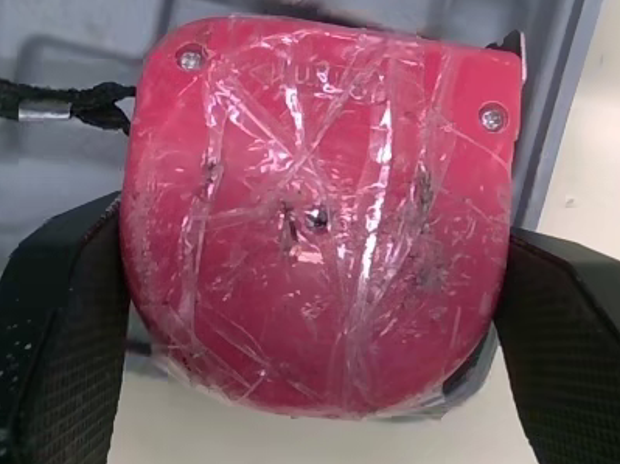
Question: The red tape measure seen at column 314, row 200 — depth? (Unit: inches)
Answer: about 3 in

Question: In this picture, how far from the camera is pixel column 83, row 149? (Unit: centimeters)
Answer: about 11 cm

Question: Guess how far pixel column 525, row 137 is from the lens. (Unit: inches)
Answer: about 4 in

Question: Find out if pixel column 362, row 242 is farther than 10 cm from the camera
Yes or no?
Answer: no

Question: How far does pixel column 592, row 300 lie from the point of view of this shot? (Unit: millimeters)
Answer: about 74 mm

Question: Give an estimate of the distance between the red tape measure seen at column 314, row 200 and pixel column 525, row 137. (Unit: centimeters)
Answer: about 4 cm

